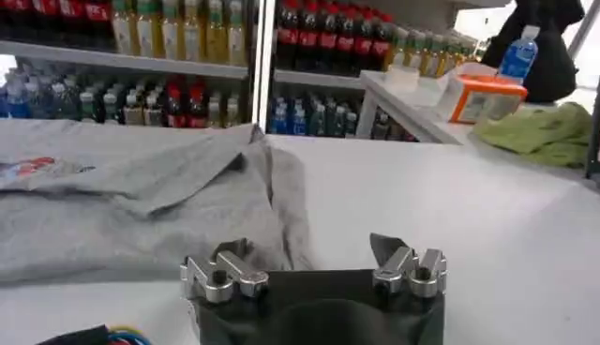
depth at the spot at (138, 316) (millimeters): 192
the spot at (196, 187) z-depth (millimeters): 316
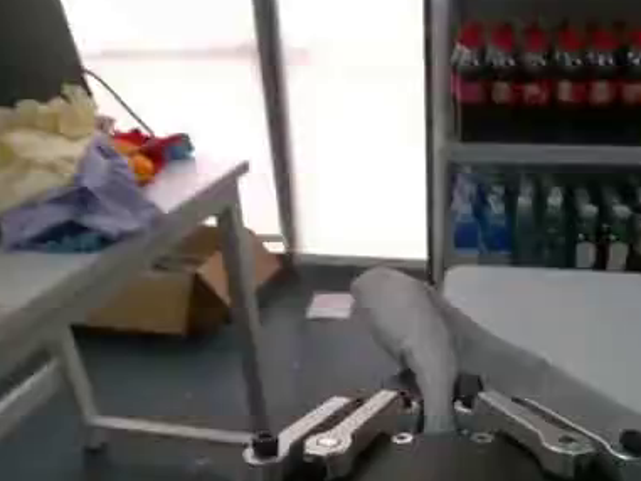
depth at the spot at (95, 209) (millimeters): 752
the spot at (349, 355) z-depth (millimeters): 1785
